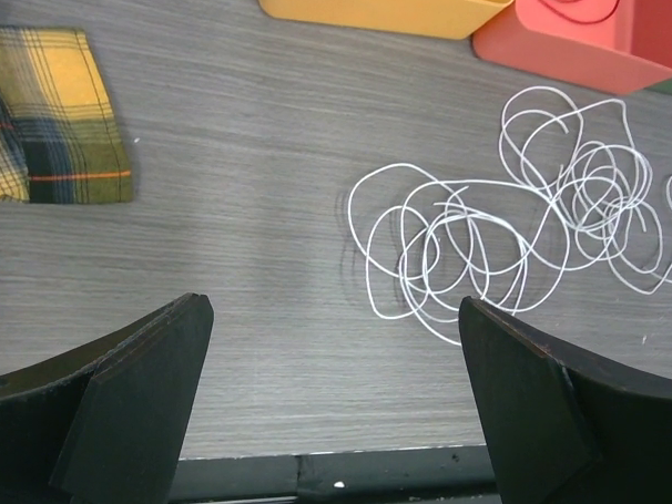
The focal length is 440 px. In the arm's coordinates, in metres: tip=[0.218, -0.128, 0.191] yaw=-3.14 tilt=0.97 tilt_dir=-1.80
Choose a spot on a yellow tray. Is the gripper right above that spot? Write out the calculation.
Yellow tray: at (449, 12)
Going straight down, the gripper lands at: (260, 291)
Gap right in the picture ~ 0.128 m
Gap up in the picture ~ 0.204 m
Picture right, in the arm's axes = (cos(yaw), sin(yaw)) = (cos(-3.14), sin(-3.14)) = (-1.000, -0.002)
Picture up, in the arm's axes = (-sin(yaw), cos(yaw)) = (0.002, -1.000)
Move = gap right * picture right + gap up * picture up = 0.128 * (-1.000, -0.002) + 0.204 * (0.002, -1.000) = (-0.128, -0.204) m
Goal = tip + move = (0.218, -0.128) + (-0.128, -0.204) = (0.090, -0.332) m
Length of the move = sqrt((-0.128)**2 + (-0.204)**2) = 0.241 m
Lined up (within 0.02 m)? 0.241 >= 0.02, so no
